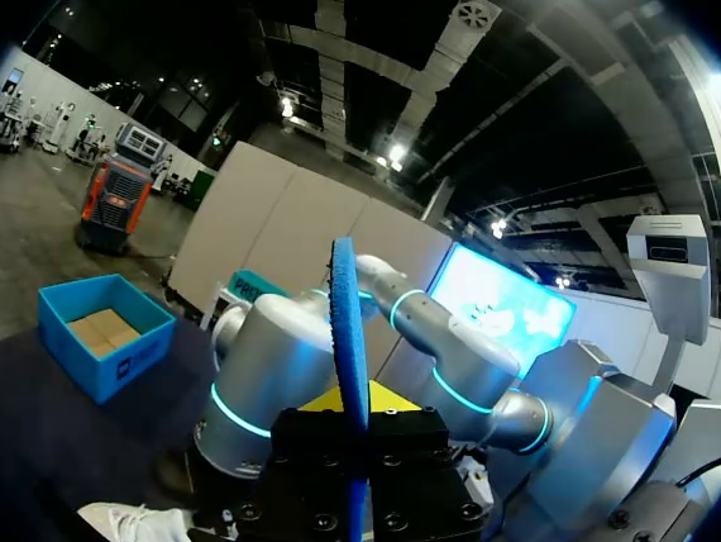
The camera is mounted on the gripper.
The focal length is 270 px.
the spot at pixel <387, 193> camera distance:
6.88 m
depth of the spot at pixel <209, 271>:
2.35 m
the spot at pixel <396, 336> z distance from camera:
2.19 m
